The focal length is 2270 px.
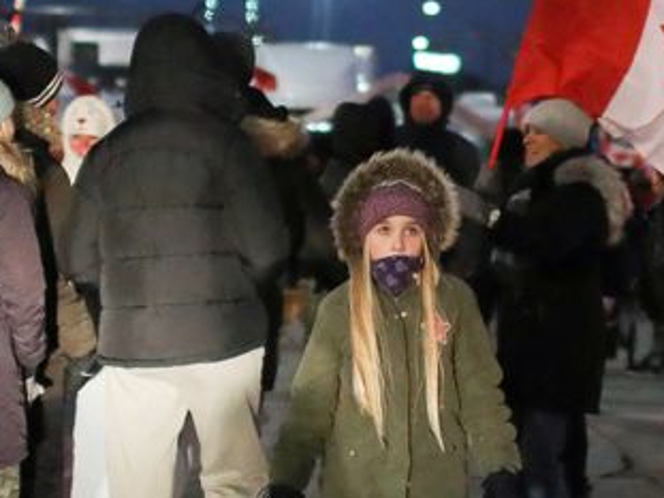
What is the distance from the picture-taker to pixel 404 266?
6.03m

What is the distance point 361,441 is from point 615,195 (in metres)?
2.91

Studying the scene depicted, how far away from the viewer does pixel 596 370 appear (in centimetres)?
862

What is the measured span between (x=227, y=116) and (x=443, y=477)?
5.27 ft

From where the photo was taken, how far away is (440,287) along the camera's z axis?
6.15m

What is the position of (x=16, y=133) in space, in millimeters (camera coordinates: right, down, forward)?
(-1008, -368, 7307)

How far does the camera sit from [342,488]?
6.05m

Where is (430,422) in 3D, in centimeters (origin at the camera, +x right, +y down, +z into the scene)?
(26, 46, 604)

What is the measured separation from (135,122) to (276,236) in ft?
1.82

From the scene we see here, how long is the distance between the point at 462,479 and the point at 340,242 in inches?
29.1

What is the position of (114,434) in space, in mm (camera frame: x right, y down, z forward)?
(-675, 576, 7084)

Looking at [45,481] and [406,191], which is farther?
[45,481]

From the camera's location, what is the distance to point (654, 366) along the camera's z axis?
55.5ft

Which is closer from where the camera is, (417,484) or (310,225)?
(417,484)

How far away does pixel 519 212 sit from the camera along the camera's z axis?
865 cm

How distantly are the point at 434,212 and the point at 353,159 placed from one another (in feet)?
8.40

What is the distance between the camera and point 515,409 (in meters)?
8.62

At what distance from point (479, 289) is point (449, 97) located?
877mm

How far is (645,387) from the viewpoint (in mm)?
15687

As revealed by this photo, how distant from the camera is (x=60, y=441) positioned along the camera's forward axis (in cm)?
731

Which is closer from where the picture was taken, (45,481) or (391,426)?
(391,426)
